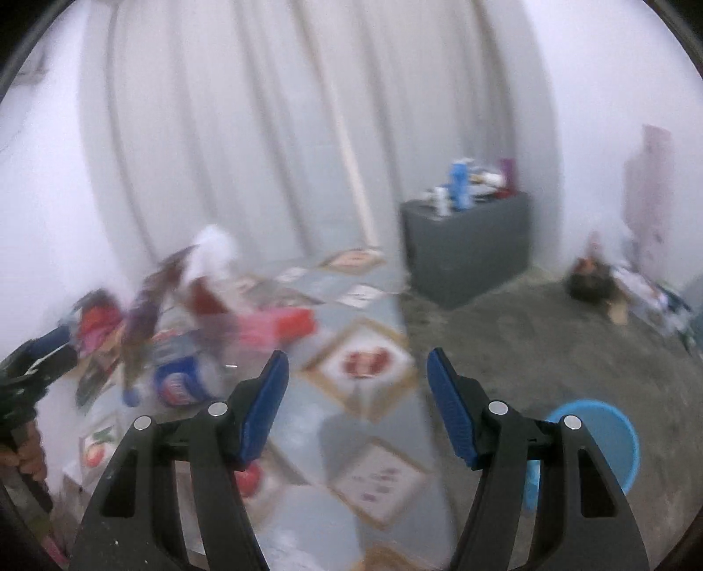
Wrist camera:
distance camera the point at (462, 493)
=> 17.2 inches.
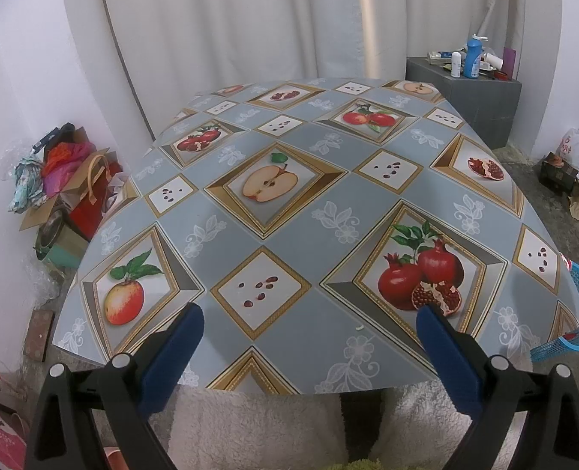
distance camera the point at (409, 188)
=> 10.8 inches.
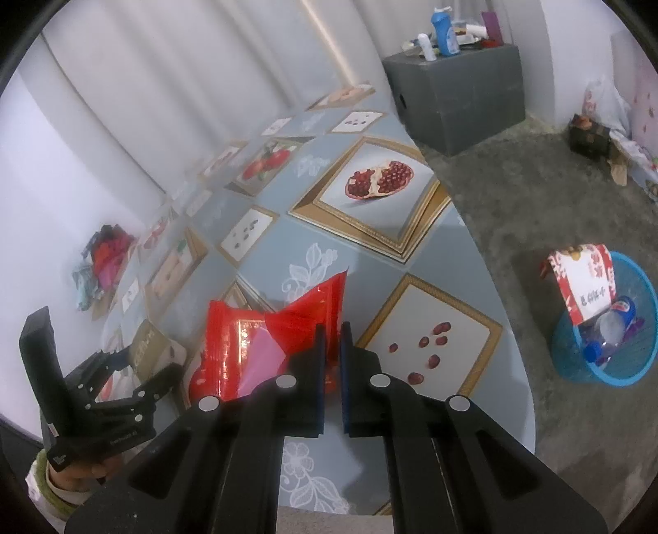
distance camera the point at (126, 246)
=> 40.2 inches.
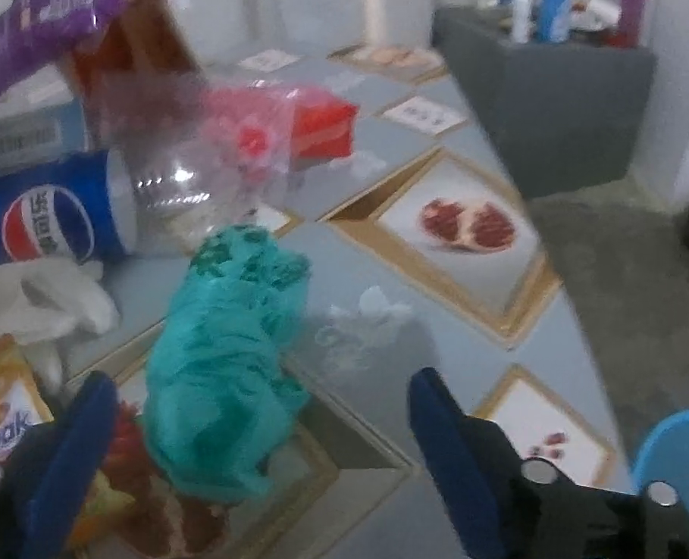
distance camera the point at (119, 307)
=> 8.8 inches.
